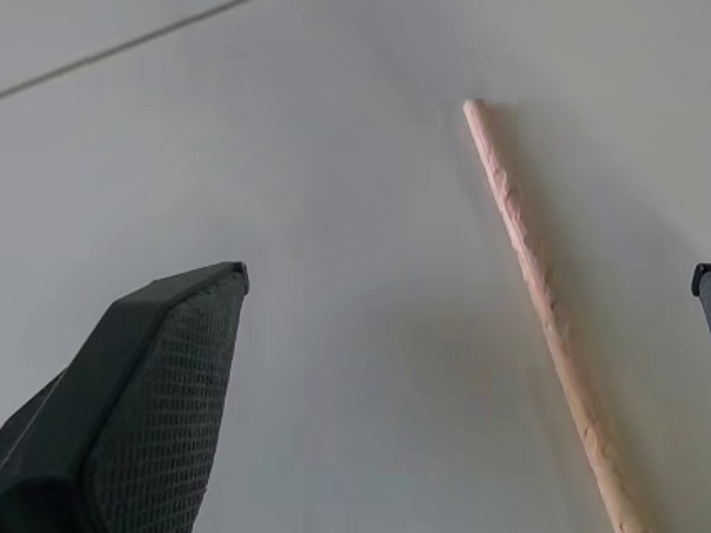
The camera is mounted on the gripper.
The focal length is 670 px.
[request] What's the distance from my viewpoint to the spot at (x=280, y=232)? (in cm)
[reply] 12.8 cm
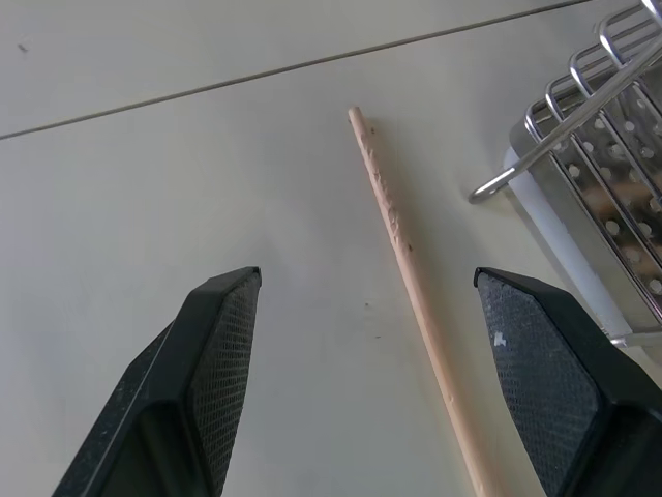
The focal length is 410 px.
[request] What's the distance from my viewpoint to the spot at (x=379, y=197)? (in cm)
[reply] 16.9 cm
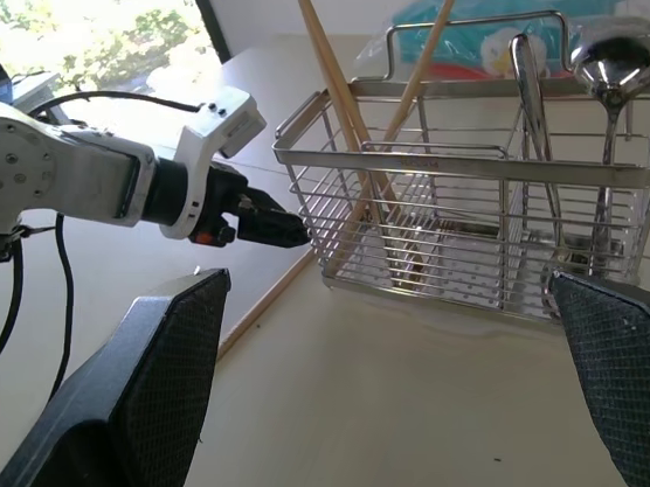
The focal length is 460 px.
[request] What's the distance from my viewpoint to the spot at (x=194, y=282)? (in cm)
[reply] 8.8 cm
